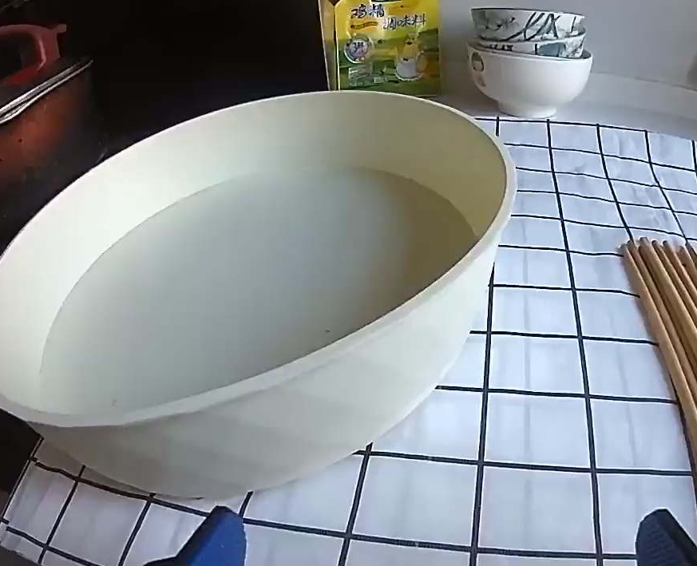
1. Next: depth of the spot at <170, 109> minus depth of the spot at <232, 355>.
[1] 0.781m
[2] 0.549m
[3] 0.385m
[4] 1.113m
3
2. Next: depth of the spot at <548, 393> minus depth of the spot at <502, 505>.
[1] 0.180m
[2] 0.083m
[3] 0.038m
3
3. Next: depth of the spot at <605, 390> minus depth of the spot at <643, 457>.
[1] 0.015m
[2] 0.031m
2
4. Estimate depth: the spot at <460, 316>.
[1] 0.364m
[2] 0.173m
[3] 0.764m
2
5. Not the pixel distance, the real one: how far is the spot at <548, 393> from the spot at <460, 316>?
[1] 0.134m
[2] 0.035m
[3] 0.069m
3
6. dist the spot at <643, 457> to the spot at <502, 505>?
[1] 0.145m
[2] 0.067m
2
